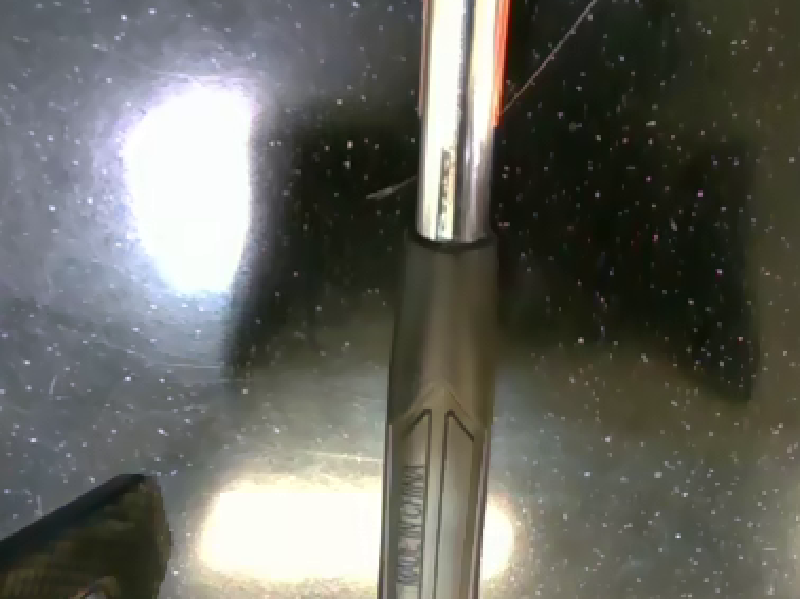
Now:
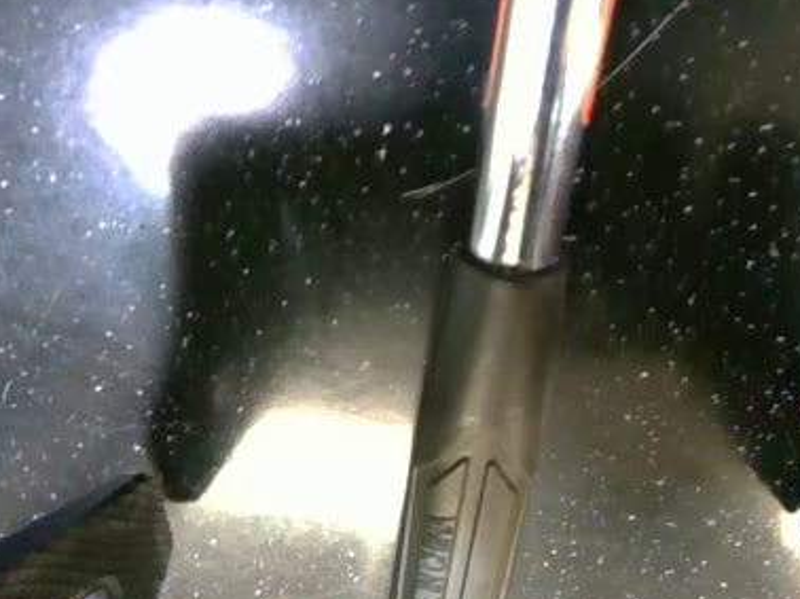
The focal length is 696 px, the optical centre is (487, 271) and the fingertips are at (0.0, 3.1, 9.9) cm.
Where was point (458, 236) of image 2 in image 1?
[408, 223]
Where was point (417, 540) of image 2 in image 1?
[397, 490]
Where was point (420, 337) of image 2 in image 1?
[389, 316]
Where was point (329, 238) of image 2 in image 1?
[309, 236]
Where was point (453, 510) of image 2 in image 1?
[423, 458]
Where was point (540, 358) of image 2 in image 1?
[483, 324]
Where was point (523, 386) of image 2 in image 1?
[471, 347]
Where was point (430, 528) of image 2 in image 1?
[406, 477]
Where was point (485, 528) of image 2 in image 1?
[452, 473]
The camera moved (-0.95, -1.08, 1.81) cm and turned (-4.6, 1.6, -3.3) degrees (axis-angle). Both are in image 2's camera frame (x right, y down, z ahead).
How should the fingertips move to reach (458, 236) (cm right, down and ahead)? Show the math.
Same point in image 1: (408, 223)
Lens distortion: small
Without the rotation = (408, 223) rotated by (4.6, -1.6, 3.3) degrees = (392, 161)
Disparity in y = 161 - 236 = -75 px
Pixels from centre = 161 - 271 = -110 px
Depth = (focal length * move down - pixels from centre * move ahead) / disparity = (696 * (-1.08) - (-110) * 1.81) / (-75) = (-751.68 - (-199.1)) / (-75) = -552.58 / (-75) = 7.4 cm
Right of the camera = (x - centre x) * depth / focal length = (458 - 487) * 7.4 / 696 = -0.3 cm
Down from the camera = (y - centre y) * depth / focal length = (236 - 271) * 7.4 / 696 = -0.4 cm
Offset = (right, down, depth) - fingertips = (-0.3, -0.4, 7.4) - (0.0, 3.1, 9.9) = (-0.3, -3.5, -2.5) cm
Between the fingers? no
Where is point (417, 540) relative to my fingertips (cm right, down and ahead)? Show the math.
Same point in image 1: (397, 490)
Lens distortion: small
Without the rotation = (397, 490) rotated by (4.6, -1.6, 3.3) degrees = (369, 425)
Disparity in y = 425 - 540 = -115 px
Pixels from centre = 425 - 271 = 154 px
Depth = (focal length * move down - pixels from centre * move ahead) / disparity = (696 * (-1.08) - 154 * 1.81) / (-115) = (-751.68 - 278.74) / (-115) = -1030.42 / (-115) = 9.0 cm
Right of the camera = (x - centre x) * depth / focal length = (417 - 487) * 9.0 / 696 = -0.9 cm
Down from the camera = (y - centre y) * depth / focal length = (540 - 271) * 9.0 / 696 = 3.5 cm
Offset = (right, down, depth) - fingertips = (-0.9, 3.5, 9.0) - (0.0, 3.1, 9.9) = (-0.9, 0.4, -0.9) cm
Between the fingers? yes
